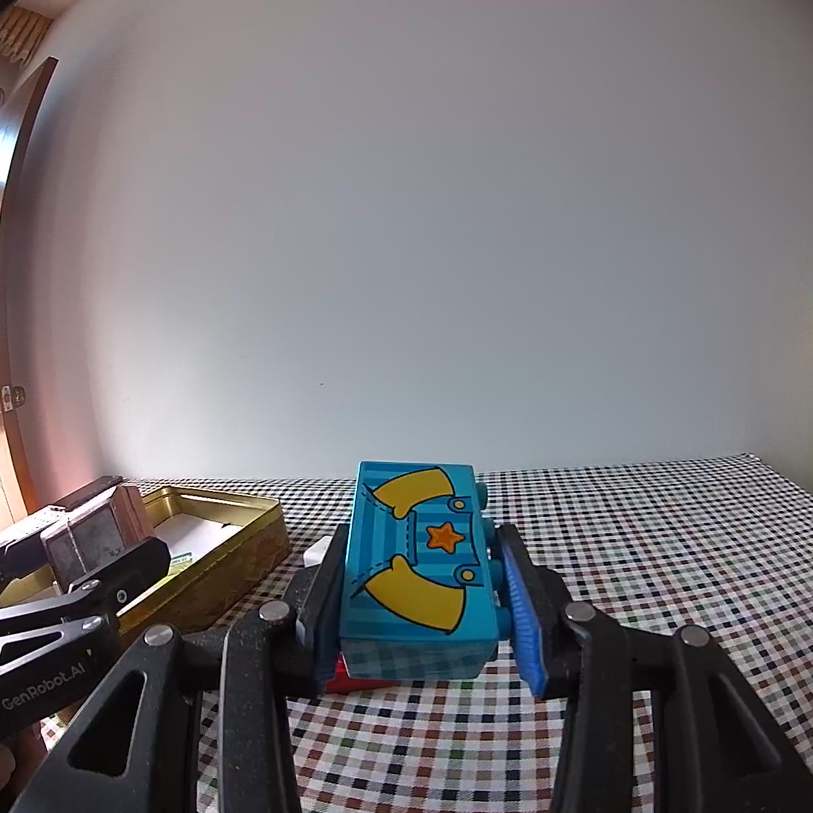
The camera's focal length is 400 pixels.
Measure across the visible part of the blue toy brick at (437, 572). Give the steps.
Physical size: about 3.2 cm
Endpoints: (344, 569), (491, 574)
Apparent size = sqrt((491 - 344)^2 + (574 - 569)^2) = 147 px
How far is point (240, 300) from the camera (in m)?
0.511
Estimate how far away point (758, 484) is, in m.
0.364
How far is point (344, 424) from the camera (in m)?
0.533
